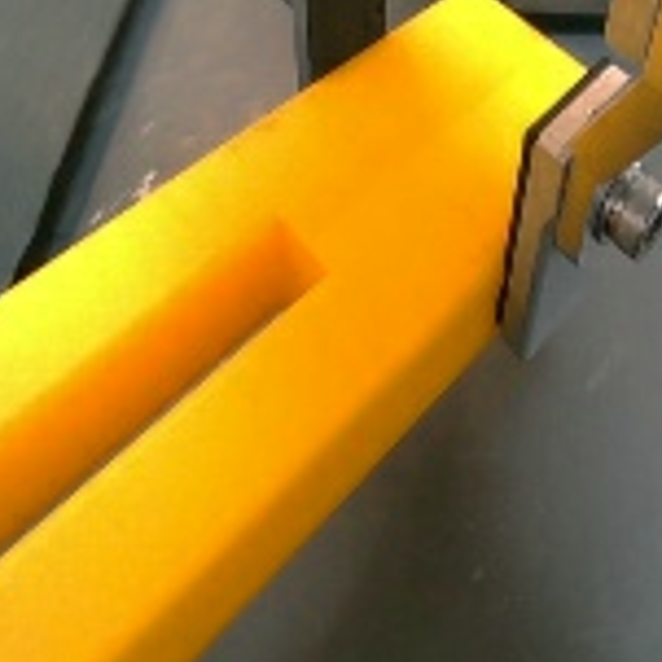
Given point (256, 659) and point (405, 331), the farther one from the lens is point (256, 659).
The camera is separated from point (629, 501) by 16.8cm.
The picture puts point (414, 624) at a depth of 16.2cm.
The distance from the camera to point (89, 164) is 25.0cm.
